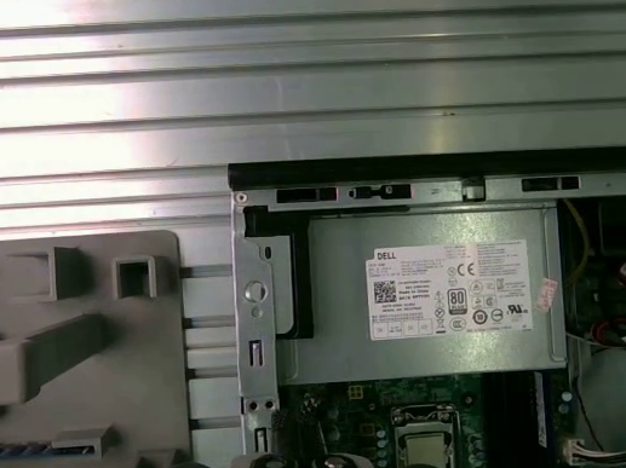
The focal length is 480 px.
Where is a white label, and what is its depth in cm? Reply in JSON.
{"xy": [429, 290], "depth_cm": 22.3}
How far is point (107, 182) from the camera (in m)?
0.378
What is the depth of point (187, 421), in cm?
36.9
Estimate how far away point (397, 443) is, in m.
0.355
